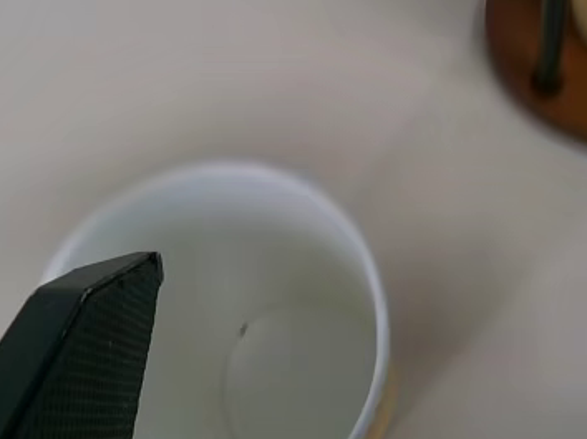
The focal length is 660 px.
[INFO] the loose cup at <224, 423> camera range: 19.9 centimeters.
[INFO] the point at <334, 328> depth from viewpoint: 20.0 centimeters.
[INFO] camera depth of the point at <118, 275>: 8.8 centimeters.
[INFO] the point at <43, 340>/the point at <262, 181> farther from lens: The point at <262, 181>.
[INFO] sensor-to-point at <106, 386> distance: 8.0 centimeters.
